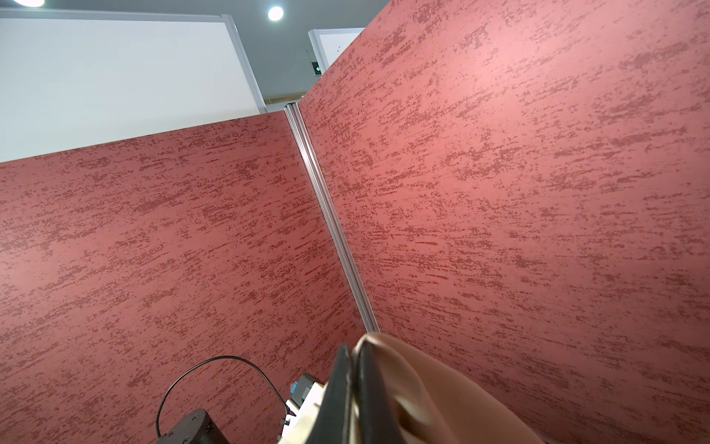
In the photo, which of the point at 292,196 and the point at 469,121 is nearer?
the point at 469,121

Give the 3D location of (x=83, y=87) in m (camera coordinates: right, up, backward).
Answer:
(-0.606, 0.273, -0.562)

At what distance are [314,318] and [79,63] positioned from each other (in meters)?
0.86

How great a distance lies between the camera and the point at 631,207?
0.33 m

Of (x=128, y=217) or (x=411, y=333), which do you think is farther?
(x=411, y=333)

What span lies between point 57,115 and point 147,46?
10.09 inches

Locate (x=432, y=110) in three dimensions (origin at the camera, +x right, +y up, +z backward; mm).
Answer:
(156, 188, -474)

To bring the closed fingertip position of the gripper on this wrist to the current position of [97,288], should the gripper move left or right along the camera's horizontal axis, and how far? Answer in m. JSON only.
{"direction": "left", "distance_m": 0.542}

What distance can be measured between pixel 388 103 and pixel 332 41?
644 millimetres

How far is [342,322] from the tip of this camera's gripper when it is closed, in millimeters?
861

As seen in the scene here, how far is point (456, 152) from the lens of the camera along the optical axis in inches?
18.48

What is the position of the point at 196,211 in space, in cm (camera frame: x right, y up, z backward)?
(-40.3, 1.1, -65.3)

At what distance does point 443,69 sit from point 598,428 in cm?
68.7

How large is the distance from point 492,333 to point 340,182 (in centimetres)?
54.4

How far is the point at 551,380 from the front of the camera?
503 mm

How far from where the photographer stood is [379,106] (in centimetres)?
56.3

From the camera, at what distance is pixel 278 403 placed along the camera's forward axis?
74.0cm

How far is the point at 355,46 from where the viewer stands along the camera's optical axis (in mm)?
551

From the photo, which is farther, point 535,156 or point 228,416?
point 228,416

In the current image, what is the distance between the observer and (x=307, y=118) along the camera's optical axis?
79.1cm

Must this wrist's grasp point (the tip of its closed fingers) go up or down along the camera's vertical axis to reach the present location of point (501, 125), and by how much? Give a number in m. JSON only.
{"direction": "up", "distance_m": 0.186}

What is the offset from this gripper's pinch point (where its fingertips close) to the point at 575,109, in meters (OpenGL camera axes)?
(0.301, 0.183, -0.236)

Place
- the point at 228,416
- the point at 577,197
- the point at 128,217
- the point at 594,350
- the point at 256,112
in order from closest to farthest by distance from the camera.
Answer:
1. the point at 577,197
2. the point at 594,350
3. the point at 128,217
4. the point at 228,416
5. the point at 256,112

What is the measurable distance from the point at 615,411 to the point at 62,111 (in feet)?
4.00

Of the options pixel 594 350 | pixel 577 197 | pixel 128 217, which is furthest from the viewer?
pixel 128 217

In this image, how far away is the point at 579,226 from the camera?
374mm

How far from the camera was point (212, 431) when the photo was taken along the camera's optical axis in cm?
27.6
